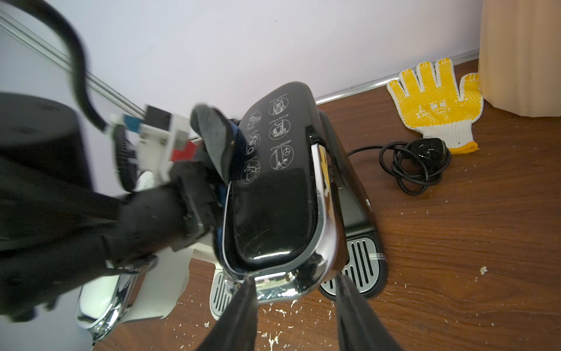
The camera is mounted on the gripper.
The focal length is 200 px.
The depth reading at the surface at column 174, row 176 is 0.18m.
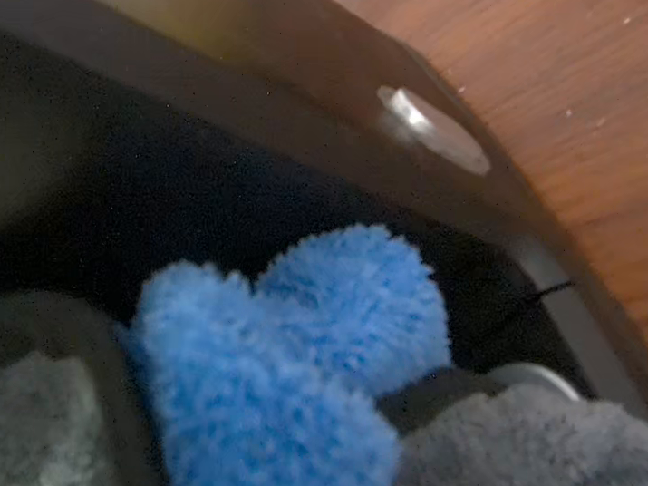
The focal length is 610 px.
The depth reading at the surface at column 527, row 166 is 0.17m.
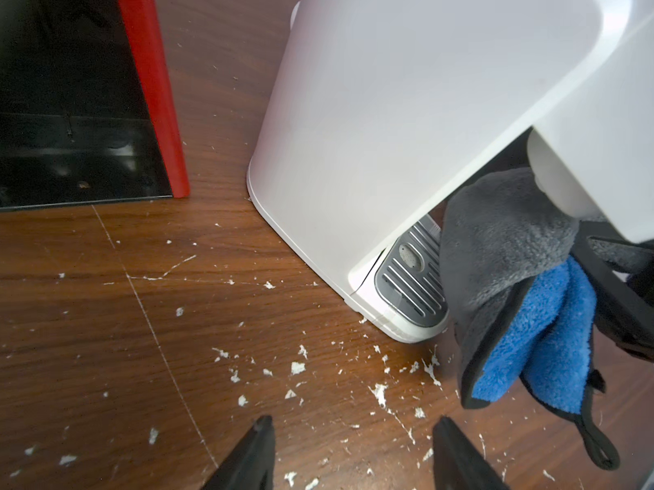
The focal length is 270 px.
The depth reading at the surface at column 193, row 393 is 0.16m.
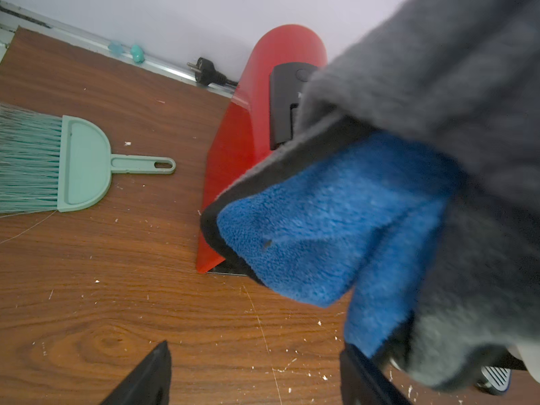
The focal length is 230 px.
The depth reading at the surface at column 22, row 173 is 0.24m.
